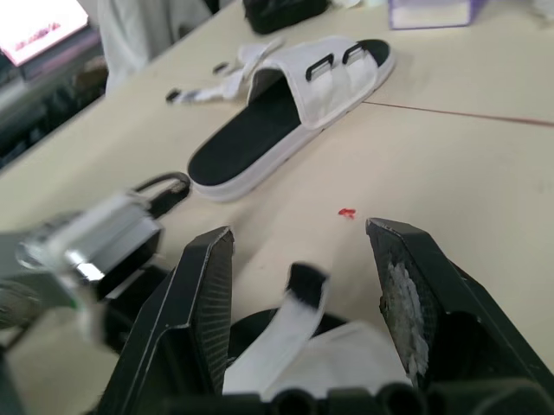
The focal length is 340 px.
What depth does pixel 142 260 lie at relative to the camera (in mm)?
195

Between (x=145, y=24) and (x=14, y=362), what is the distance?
801mm

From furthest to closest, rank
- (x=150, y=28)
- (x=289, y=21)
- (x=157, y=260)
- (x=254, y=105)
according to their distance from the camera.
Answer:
(x=150, y=28) > (x=289, y=21) > (x=254, y=105) > (x=157, y=260)

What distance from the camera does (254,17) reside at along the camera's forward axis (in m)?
0.543

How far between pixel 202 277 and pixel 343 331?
143 millimetres

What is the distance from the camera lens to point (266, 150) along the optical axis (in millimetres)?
323

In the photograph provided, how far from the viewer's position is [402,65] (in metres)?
0.379

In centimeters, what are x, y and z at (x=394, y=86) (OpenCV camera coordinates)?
(12.2, -13.2, 35.7)

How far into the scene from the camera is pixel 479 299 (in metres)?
0.064

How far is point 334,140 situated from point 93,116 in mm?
511

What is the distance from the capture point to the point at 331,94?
0.327 meters

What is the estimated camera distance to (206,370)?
0.222 ft

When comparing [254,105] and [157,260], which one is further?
[254,105]

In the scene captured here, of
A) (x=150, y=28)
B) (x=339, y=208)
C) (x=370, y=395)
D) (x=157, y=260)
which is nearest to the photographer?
(x=370, y=395)

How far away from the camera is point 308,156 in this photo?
331 millimetres

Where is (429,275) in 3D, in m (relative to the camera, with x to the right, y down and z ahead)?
(0.030, 0.013, 0.067)

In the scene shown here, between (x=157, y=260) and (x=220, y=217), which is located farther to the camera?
(x=220, y=217)

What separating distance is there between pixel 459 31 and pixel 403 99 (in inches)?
5.36

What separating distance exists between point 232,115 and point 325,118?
0.145 meters

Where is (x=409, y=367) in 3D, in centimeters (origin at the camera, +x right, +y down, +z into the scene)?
(2.9, 3.5, 7.6)

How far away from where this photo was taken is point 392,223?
0.093m

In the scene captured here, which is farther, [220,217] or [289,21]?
[289,21]

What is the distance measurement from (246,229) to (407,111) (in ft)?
0.629
